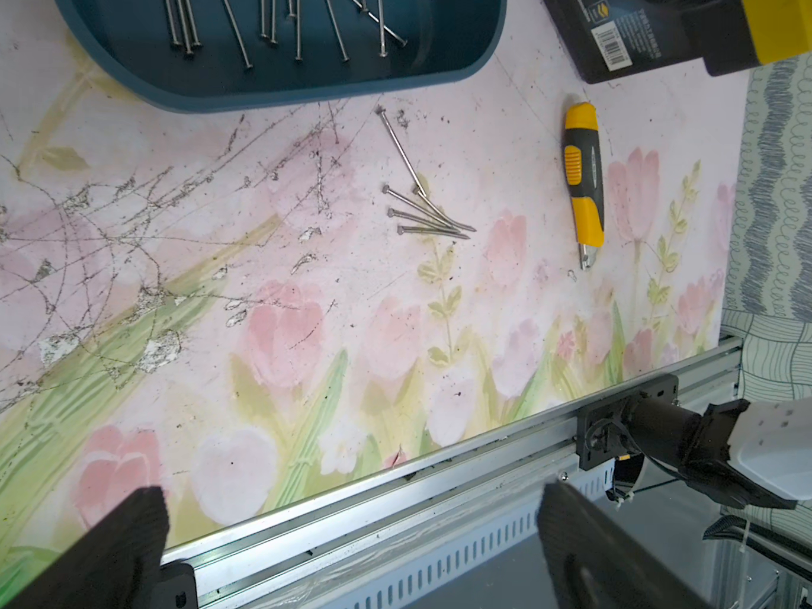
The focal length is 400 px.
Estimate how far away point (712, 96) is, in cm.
50.8
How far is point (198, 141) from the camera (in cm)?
24.2
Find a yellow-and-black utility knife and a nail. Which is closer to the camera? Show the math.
Yellow-and-black utility knife: at (579, 142), depth ≈ 37.3 cm
Nail: at (247, 56), depth ≈ 24.4 cm
Comparison: 24.4 < 37.3
Closer to the camera: nail
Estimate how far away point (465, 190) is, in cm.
34.2
